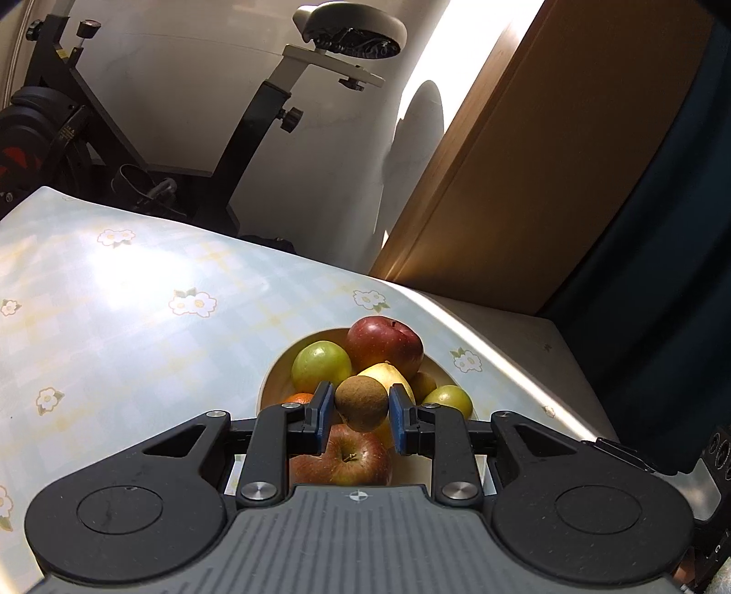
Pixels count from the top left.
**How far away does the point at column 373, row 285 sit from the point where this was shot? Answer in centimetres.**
About 42.7 centimetres.

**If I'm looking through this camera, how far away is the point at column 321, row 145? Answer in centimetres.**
About 89.1 centimetres.

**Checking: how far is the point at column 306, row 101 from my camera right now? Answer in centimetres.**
About 79.3 centimetres.

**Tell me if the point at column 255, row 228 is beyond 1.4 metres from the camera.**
No.

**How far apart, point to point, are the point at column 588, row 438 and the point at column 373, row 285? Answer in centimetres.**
About 37.5 centimetres.

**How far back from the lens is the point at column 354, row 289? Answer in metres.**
About 0.403 metres.

